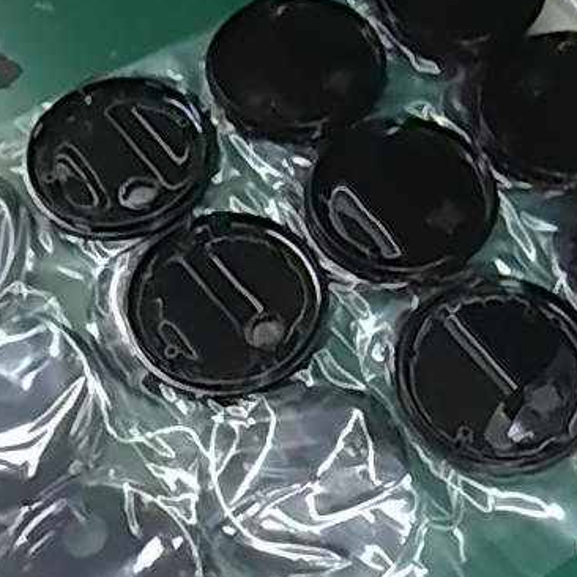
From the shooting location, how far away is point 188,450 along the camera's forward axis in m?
0.33

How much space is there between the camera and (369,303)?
347mm

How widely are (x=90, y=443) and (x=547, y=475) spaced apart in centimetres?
16.8

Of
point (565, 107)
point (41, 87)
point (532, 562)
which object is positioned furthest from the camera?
point (41, 87)

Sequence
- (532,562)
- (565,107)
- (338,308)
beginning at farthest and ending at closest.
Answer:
(565,107)
(338,308)
(532,562)

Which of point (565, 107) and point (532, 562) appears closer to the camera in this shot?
point (532, 562)

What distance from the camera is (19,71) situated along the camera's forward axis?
1.412 feet

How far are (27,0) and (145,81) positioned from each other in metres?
0.09

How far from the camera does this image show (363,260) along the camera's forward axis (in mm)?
355

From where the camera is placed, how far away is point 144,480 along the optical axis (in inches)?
12.59

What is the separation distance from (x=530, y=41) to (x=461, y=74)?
3.5cm

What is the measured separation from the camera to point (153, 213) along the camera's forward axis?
1.219ft

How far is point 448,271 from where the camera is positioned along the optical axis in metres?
0.35

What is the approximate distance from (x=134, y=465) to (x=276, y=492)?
0.05 m

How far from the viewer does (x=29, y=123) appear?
40.1 cm

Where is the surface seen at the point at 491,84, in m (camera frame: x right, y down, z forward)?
(0.090, -0.090, 0.392)

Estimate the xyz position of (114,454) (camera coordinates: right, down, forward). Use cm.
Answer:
(-6.3, 6.1, 32.5)

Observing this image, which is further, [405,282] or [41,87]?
[41,87]

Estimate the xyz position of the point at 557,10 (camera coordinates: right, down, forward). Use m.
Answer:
(0.122, -0.126, 0.400)

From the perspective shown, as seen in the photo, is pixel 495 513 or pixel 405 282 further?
pixel 405 282

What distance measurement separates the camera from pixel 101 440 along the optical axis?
0.33m

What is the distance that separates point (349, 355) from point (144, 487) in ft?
0.30
